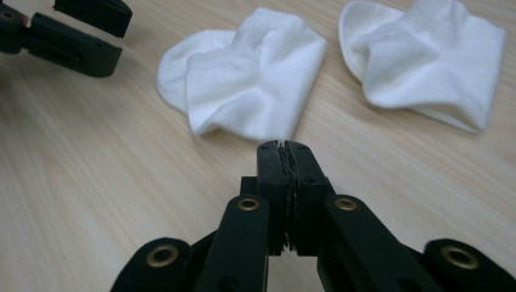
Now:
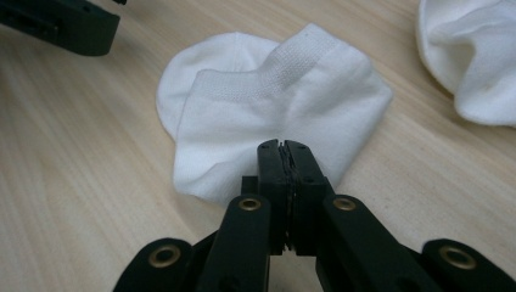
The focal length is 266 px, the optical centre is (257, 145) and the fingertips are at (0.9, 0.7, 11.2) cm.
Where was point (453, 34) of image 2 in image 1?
[364, 42]
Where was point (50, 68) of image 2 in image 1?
[51, 83]
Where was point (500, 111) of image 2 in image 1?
[399, 97]
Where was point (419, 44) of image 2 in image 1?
[341, 50]
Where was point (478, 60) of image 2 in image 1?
[373, 59]
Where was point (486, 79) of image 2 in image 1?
[383, 74]
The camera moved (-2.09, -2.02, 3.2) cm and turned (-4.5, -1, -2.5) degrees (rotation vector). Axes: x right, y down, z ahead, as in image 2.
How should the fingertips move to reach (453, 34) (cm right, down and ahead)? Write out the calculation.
Match in image 1: (364, 42)
Lens distortion: small
Corrected for the turn = (364, 42) rotated by (4.5, 1, 2.5) degrees = (378, 21)
Parallax in x = 378 - 453 = -75 px
Pixels from centre = 378 - 257 = 121 px
Depth = (focal length · move right - pixels from centre · move ahead) / parallax = (266 · (-2.09) - 121 · 3.2) / (-75) = (-555.94 - 387.2) / (-75) = -943.14 / (-75) = 12.6 cm
Right of the camera = (x - centre x) · depth / focal length = (453 - 257) · 12.6 / 266 = 9.3 cm
Down from the camera = (y - centre y) · depth / focal length = (34 - 145) · 12.6 / 266 = -5.3 cm
From the fingertips = (right, down, depth) - fingertips = (9.3, -5.3, 12.6) - (0.9, 0.7, 11.2) = (8.4, -6.0, 1.4) cm
Would the fingertips close on that exact spot? no
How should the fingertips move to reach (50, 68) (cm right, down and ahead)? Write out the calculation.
Match in image 1: (51, 83)
Lens distortion: small
Corrected for the turn = (51, 83) rotated by (4.5, 1, 2.5) degrees = (57, 52)
Parallax in y = 52 - 68 = -16 px
Pixels from centre = 52 - 145 = -93 px
Depth = (focal length · move down - pixels from centre · move ahead) / parallax = (266 · (-2.02) - (-93) · 3.2) / (-16) = (-537.32 - (-297.6)) / (-16) = -239.72 / (-16) = 15.0 cm
Right of the camera ≈ -11.9 cm
Down from the camera ≈ -4.4 cm
From the fingertips = (right, down, depth) - fingertips = (-11.9, -4.4, 15.0) - (0.9, 0.7, 11.2) = (-12.8, -5.1, 3.8) cm
Would the fingertips close on that exact spot? no
